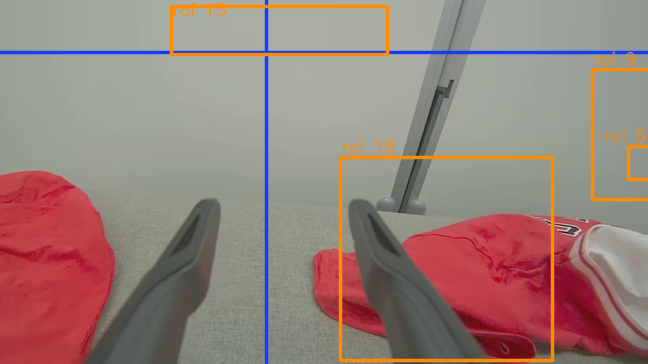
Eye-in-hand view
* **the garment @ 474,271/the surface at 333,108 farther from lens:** The surface at 333,108.
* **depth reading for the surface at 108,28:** 57.2cm.
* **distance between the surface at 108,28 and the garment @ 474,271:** 68.4cm.
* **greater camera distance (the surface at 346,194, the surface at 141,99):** The surface at 346,194.
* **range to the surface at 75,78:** 60.6cm.
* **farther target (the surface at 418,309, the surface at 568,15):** The surface at 568,15.
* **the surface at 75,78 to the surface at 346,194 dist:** 59.4cm.
